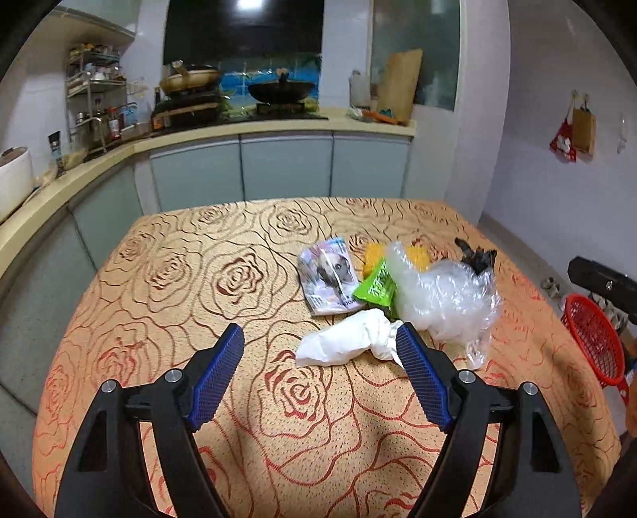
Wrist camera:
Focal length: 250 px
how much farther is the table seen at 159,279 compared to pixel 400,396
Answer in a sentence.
The distance from the camera to the table seen at 159,279 minus the distance to pixel 400,396 comes out to 0.090 m.
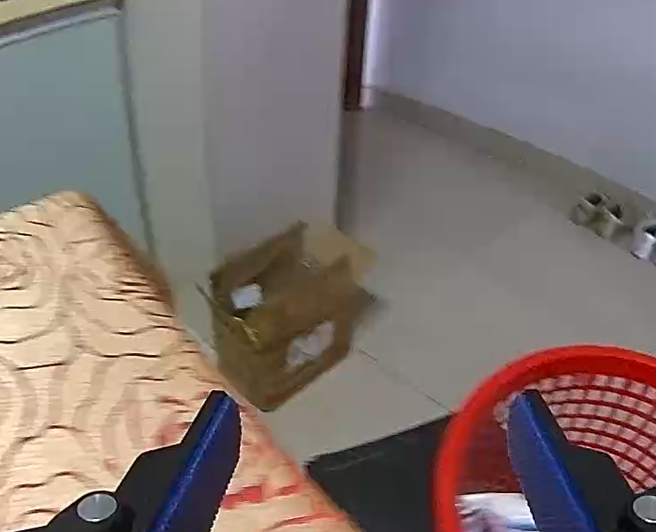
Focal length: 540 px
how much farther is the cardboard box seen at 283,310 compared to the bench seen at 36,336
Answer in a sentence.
The distance from the camera to the cardboard box seen at 283,310 minus the distance to the bench seen at 36,336 comes out to 0.703 m.
